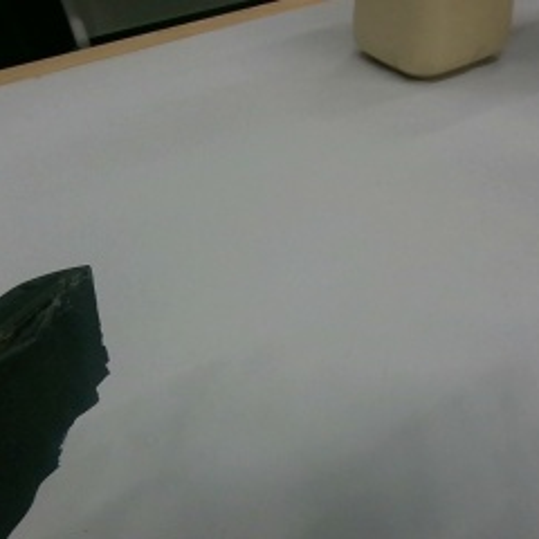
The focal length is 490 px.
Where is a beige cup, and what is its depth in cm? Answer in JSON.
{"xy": [427, 37], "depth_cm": 28.6}
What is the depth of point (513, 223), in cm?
20.8
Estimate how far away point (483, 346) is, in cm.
16.4
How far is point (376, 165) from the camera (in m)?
0.246
